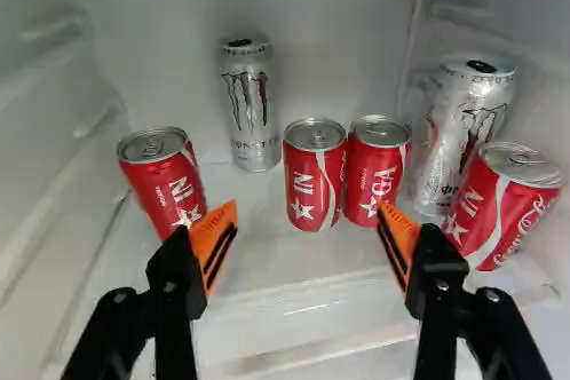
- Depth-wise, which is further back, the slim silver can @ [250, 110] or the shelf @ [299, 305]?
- I'd go with the slim silver can.
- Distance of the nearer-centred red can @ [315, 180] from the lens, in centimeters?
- It's roughly 23.6 centimeters from the lens.
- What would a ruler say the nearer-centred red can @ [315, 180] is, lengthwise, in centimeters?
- About 11.1 centimeters, I think.
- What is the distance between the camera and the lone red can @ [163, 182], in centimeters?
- I'd say 22.0 centimeters.
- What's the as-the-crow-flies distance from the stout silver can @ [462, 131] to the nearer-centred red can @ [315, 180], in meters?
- approx 0.129 meters
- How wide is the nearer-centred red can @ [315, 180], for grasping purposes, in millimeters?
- Maybe 55 millimeters.
